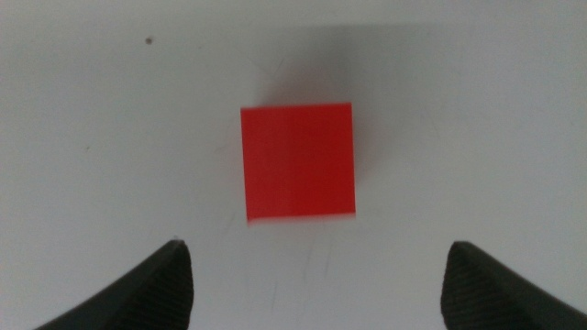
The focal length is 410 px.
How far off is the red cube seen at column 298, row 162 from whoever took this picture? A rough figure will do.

Somewhere near 17cm.

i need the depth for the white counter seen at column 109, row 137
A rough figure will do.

It's roughly 23cm from the lens.

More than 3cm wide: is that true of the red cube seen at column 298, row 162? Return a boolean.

true

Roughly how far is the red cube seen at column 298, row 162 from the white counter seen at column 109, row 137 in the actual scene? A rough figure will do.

12cm

